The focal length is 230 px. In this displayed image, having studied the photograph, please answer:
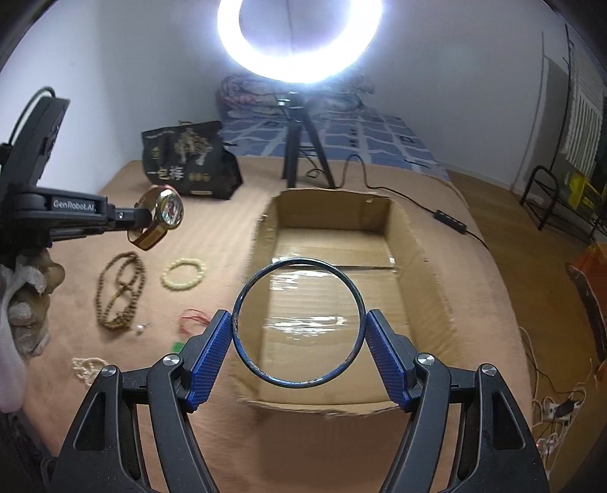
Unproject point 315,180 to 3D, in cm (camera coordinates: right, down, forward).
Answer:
(3.6, -14.9, 47.1)

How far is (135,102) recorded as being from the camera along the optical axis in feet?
1.729

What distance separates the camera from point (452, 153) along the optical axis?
1.336m

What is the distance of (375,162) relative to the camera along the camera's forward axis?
1.918 ft

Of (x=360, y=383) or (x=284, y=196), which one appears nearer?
(x=360, y=383)

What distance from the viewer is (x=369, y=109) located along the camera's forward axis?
1290 mm

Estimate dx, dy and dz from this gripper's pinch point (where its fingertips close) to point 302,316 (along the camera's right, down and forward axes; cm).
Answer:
(0.3, 3.0, 10.9)

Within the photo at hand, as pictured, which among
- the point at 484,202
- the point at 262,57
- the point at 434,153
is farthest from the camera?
the point at 434,153

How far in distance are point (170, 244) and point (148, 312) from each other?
126 millimetres

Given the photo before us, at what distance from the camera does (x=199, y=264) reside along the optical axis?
0.964 ft

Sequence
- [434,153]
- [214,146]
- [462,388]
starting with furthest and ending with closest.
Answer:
[434,153], [214,146], [462,388]

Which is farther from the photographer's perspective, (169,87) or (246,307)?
(169,87)

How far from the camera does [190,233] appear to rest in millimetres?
347

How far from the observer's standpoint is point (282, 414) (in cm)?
16.9

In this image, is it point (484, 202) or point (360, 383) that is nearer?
point (360, 383)

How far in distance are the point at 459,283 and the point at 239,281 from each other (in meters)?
0.296

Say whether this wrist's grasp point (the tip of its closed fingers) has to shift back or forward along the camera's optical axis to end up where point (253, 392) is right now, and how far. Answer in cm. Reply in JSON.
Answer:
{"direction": "forward", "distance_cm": 3.7}

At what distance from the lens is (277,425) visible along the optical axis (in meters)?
0.160

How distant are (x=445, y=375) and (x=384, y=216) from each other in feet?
0.935

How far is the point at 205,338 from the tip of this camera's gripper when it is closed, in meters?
0.058

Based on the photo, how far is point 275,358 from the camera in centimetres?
20.1

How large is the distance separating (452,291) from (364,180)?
30.5 centimetres

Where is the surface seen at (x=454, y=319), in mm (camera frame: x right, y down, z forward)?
(189, 82, 229)

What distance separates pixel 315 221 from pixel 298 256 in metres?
0.066

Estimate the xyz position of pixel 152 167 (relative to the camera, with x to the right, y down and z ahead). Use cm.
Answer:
(-32.4, -18.7, 42.0)

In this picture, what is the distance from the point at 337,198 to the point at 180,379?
290mm

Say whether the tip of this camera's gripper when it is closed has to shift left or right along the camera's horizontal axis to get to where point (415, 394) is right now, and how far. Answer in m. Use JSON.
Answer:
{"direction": "right", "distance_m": 0.036}
